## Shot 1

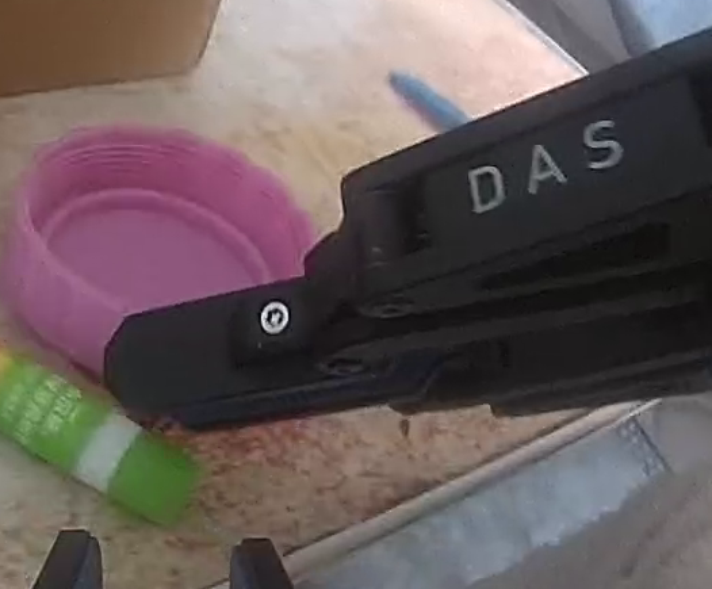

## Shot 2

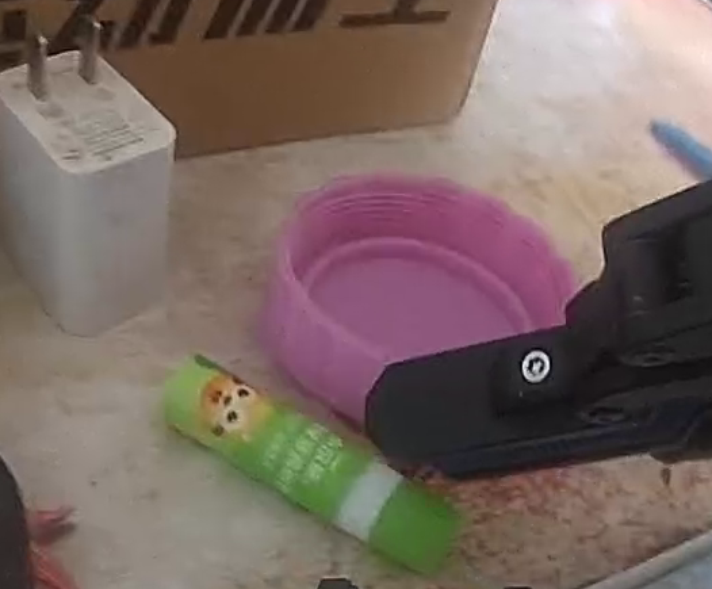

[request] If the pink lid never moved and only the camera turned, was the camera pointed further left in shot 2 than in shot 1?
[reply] yes
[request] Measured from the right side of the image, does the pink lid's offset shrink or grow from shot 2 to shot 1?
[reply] grow
